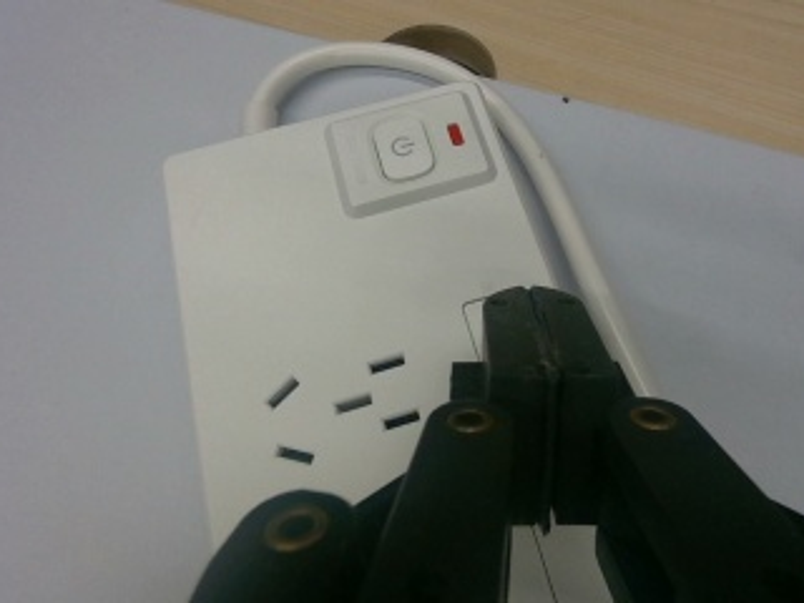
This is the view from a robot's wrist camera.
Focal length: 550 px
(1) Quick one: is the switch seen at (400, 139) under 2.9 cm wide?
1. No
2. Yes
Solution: 2
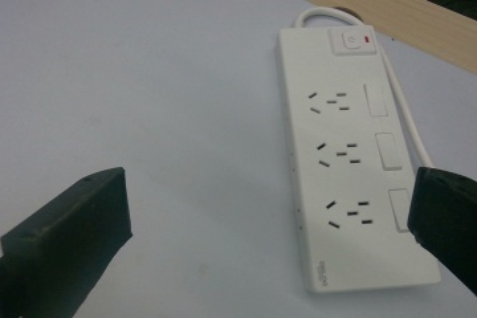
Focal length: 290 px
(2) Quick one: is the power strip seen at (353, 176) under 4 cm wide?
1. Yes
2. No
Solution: 2
